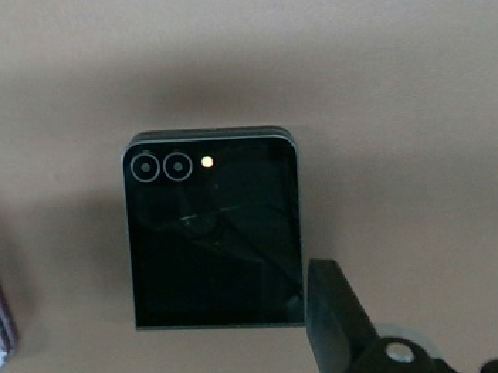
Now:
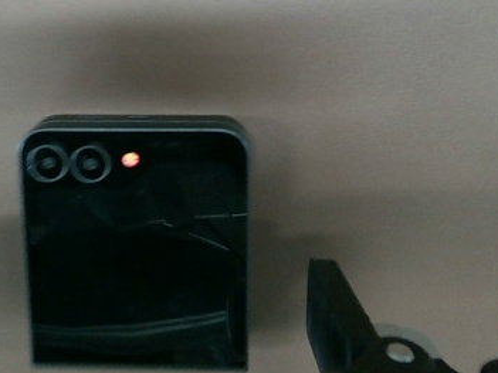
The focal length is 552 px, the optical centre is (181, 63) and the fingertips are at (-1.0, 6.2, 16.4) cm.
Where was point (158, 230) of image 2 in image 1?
[230, 215]
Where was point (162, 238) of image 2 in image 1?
[234, 221]
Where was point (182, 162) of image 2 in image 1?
[245, 162]
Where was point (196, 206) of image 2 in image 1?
[257, 195]
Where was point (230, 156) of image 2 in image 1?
[281, 156]
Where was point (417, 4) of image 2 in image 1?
[419, 32]
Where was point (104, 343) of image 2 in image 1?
[193, 308]
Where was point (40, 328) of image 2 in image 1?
[141, 298]
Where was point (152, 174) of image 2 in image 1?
[223, 172]
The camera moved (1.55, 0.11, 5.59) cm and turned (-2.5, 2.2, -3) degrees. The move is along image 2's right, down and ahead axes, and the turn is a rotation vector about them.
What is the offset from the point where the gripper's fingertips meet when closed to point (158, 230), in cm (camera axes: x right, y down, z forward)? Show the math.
Match in image 1: (230, 215)
Lens distortion: small
Without the rotation = (230, 215) rotated by (2.5, -2.2, 3) degrees = (201, 191)
Parallax in x = 201 − 158 = 43 px
Pixels from centre = 201 − 181 = 20 px
Depth = (focal length × move right − pixels from centre × move ahead) ÷ parallax = (552 × 1.55 − 20 × 5.59) ÷ 43 = (855.6 − 111.8) ÷ 43 = 743.8 ÷ 43 = 17.3 cm
Right of the camera = (x − centre x) × depth ÷ focal length = (158 − 181) × 17.3 ÷ 552 = -0.7 cm
Down from the camera = (y − centre y) × depth ÷ focal length = (230 − 63) × 17.3 ÷ 552 = 5.2 cm
Offset = (right, down, depth) − fingertips = (-0.7, 5.2, 17.3) − (-1.0, 6.2, 16.4) = (0.3, -1.0, 0.9) cm
Between the fingers? maybe
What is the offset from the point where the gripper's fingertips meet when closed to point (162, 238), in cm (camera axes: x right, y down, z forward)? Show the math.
Match in image 1: (234, 221)
Lens distortion: small
Without the rotation = (234, 221) rotated by (2.5, -2.2, 3) degrees = (205, 197)
Parallax in x = 205 − 162 = 43 px
Pixels from centre = 205 − 181 = 24 px
Depth = (focal length × move right − pixels from centre × move ahead) ÷ parallax = (552 × 1.55 − 24 × 5.59) ÷ 43 = (855.6 − 134.16) ÷ 43 = 721.44 ÷ 43 = 16.8 cm
Right of the camera = (x − centre x) × depth ÷ focal length = (162 − 181) × 16.8 ÷ 552 = -0.6 cm
Down from the camera = (y − centre y) × depth ÷ focal length = (238 − 63) × 16.8 ÷ 552 = 5.3 cm
Offset = (right, down, depth) − fingertips = (-0.6, 5.3, 16.8) − (-1.0, 6.2, 16.4) = (0.4, -0.9, 0.4) cm
Between the fingers? yes
